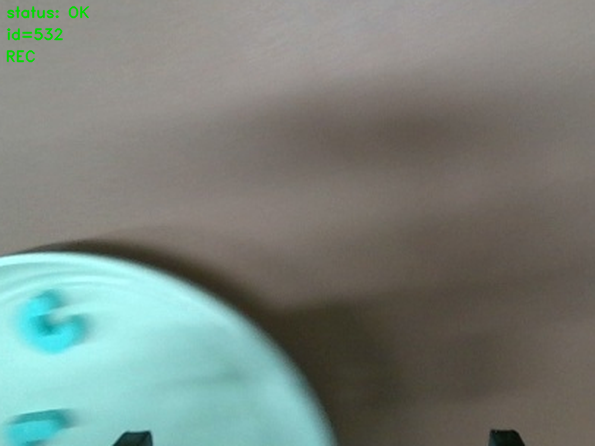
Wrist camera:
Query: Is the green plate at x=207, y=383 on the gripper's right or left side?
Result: left
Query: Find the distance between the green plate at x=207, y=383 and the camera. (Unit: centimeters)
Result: 23.0
